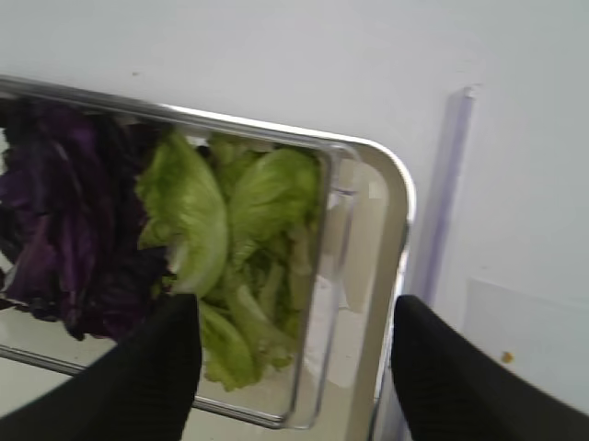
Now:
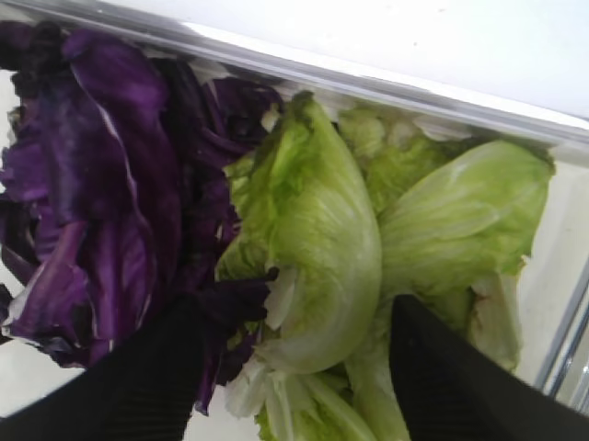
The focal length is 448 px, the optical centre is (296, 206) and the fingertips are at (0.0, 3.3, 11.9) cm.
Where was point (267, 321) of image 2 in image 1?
[168, 267]
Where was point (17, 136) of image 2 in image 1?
[8, 167]
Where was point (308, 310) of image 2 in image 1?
[192, 258]
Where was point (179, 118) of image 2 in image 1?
[110, 150]
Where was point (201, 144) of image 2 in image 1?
[124, 165]
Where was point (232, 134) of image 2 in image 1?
[141, 157]
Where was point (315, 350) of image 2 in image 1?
[199, 282]
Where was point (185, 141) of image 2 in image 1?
[112, 163]
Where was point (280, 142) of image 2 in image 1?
[155, 154]
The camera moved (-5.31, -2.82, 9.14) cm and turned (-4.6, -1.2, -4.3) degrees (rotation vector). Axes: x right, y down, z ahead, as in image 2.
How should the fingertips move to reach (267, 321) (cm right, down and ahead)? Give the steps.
Match in image 1: (168, 267)
Lens distortion: small
Corrected for the turn = (168, 267) rotated by (4.6, 1.2, 4.3) degrees = (176, 221)
Shift in y = 221 - 321 = -100 px
Pixels from centre = 221 - 206 = 15 px
Depth = (focal length × move down - pixels from centre × move ahead) / shift = (448 × (-2.82) - 15 × 9.14) / (-100) = (-1263.36 - 137.1) / (-100) = -1400.46 / (-100) = 14.0 cm
Right of the camera = (x - centre x) × depth / focal length = (267 - 296) × 14.0 / 448 = -0.9 cm
Down from the camera = (y - centre y) × depth / focal length = (321 - 206) × 14.0 / 448 = 3.6 cm
Offset = (right, down, depth) - fingertips = (-0.9, 3.6, 14.0) - (0.0, 3.3, 11.9) = (-0.9, 0.3, 2.1) cm
Between the fingers? no
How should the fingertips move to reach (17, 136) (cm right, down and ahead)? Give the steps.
Match in image 1: (8, 167)
Lens distortion: small
Corrected for the turn = (8, 167) rotated by (4.6, 1.2, 4.3) degrees = (23, 110)
Shift in y = 110 - 136 = -26 px
Pixels from centre = 110 - 206 = -96 px
Depth = (focal length × move down - pixels from centre × move ahead) / shift = (448 × (-2.82) - (-96) × 9.14) / (-26) = (-1263.36 - (-877.44)) / (-26) = -385.92 / (-26) = 14.8 cm
Right of the camera = (x - centre x) × depth / focal length = (17 - 296) × 14.8 / 448 = -9.2 cm
Down from the camera = (y - centre y) × depth / focal length = (136 - 206) × 14.8 / 448 = -2.3 cm
Offset = (right, down, depth) - fingertips = (-9.2, -2.3, 14.8) - (0.0, 3.3, 11.9) = (-9.2, -5.6, 2.9) cm
Between the fingers? no
